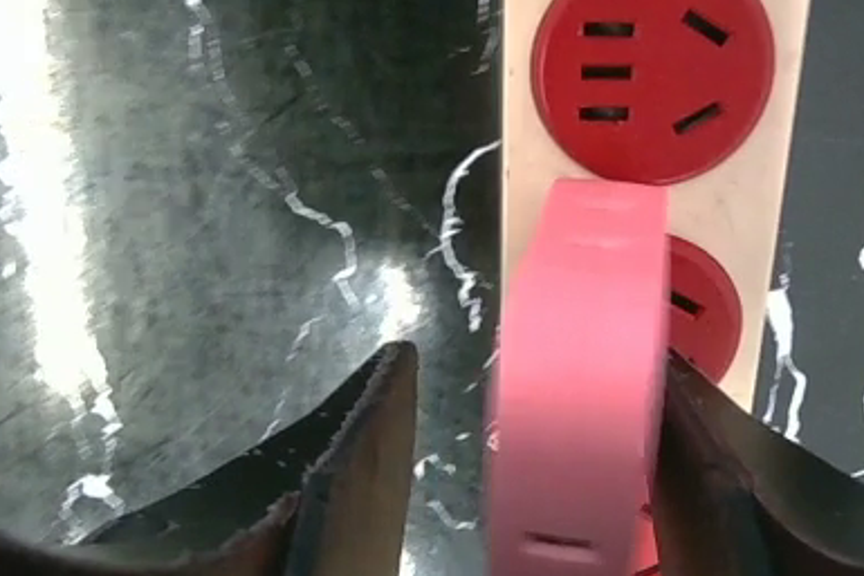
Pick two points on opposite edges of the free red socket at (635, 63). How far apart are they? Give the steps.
Physical size ≈ 3.5 cm
Edge pixels: (532, 63), (773, 63)
Size in pixels = 773 - 532 = 241 px
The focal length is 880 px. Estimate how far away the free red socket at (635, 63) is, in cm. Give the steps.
Distance = focal length · physical size / size in pixels = 880 · 3.5 / 241 = 12.8 cm
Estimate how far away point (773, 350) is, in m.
0.19
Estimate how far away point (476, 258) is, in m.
0.17
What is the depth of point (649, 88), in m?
0.13
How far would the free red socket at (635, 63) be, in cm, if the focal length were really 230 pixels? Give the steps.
Distance = focal length · physical size / size in pixels = 230 · 3.5 / 241 = 3.3 cm
